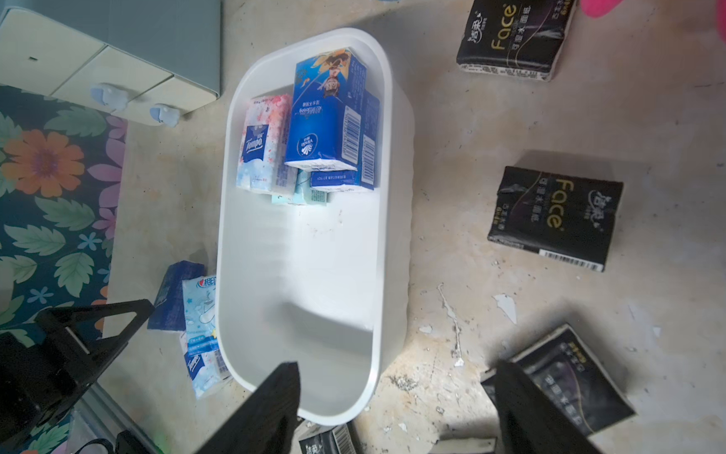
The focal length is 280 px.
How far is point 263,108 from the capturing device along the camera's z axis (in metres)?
0.229

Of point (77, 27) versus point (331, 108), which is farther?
point (77, 27)

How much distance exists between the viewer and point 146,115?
415 mm

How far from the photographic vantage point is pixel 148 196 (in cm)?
47.1

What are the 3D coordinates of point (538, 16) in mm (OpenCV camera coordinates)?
(105, -118, 157)

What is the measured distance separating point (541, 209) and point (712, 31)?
4.81 inches

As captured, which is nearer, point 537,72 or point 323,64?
point 537,72

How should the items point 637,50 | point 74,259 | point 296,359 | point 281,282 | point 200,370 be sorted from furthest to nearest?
1. point 74,259
2. point 200,370
3. point 281,282
4. point 296,359
5. point 637,50

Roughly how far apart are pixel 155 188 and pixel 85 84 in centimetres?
15.4

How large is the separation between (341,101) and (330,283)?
0.480 feet

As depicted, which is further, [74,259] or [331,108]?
[74,259]

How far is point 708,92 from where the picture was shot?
0.432 feet

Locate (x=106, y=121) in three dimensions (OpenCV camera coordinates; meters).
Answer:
(-0.477, -0.185, 0.561)

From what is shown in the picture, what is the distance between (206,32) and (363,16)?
0.220 meters

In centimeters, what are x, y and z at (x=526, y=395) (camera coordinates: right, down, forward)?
(4.4, 4.2, 7.3)

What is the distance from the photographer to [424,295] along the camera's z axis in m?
0.215

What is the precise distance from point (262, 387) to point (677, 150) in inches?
8.74

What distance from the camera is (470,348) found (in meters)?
0.195

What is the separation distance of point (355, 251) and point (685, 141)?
0.220 metres

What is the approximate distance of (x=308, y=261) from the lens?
276mm

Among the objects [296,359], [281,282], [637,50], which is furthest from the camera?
[281,282]

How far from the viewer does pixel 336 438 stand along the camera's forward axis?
0.230 m

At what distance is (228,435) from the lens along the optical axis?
0.066 m
